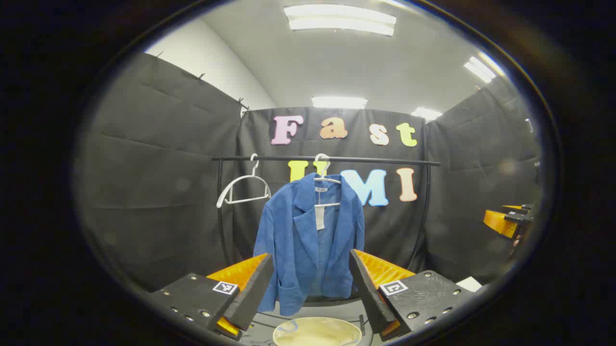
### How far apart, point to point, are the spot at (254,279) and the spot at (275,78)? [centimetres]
301.1 centimetres

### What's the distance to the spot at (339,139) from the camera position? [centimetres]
128.4 centimetres

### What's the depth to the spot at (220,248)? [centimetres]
97.7 centimetres

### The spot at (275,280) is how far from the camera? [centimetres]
41.8 centimetres

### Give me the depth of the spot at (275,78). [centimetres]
220.3 centimetres

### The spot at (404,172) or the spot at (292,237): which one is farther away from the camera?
the spot at (404,172)

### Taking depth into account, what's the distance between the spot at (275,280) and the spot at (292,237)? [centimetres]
21.8 centimetres

